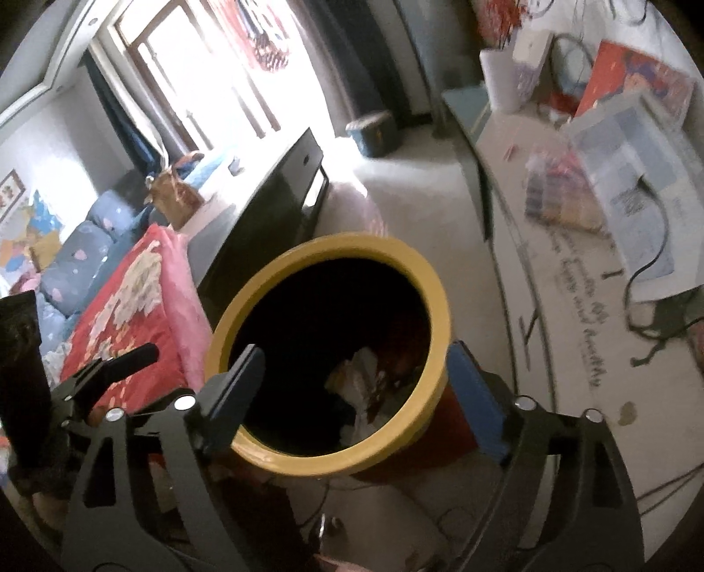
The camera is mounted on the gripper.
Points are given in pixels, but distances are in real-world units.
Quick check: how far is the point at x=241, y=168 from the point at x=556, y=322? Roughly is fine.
138 cm.
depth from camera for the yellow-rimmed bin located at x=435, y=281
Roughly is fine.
23 cm.
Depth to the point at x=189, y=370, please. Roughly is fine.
23 cm.
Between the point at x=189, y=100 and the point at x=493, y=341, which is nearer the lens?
The point at x=493, y=341.
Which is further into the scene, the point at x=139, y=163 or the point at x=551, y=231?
The point at x=139, y=163.
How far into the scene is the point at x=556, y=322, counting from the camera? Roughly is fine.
23 cm.
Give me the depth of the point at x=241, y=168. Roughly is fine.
120 cm.
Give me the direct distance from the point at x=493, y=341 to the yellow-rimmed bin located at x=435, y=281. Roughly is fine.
55 cm.
